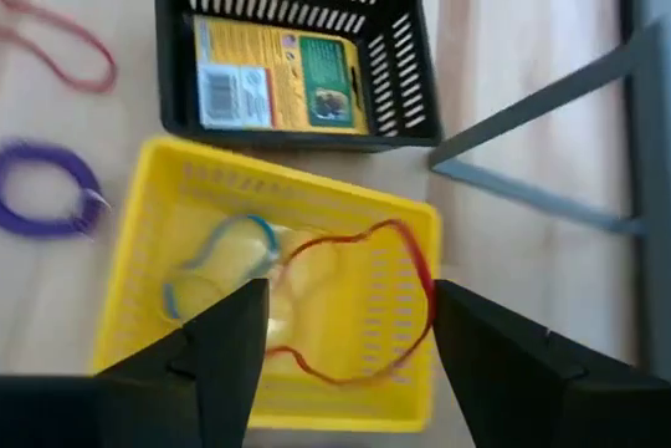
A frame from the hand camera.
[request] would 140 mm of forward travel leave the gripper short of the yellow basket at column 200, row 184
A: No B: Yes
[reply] A: No
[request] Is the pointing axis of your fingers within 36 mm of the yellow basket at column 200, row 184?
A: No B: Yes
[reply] A: No
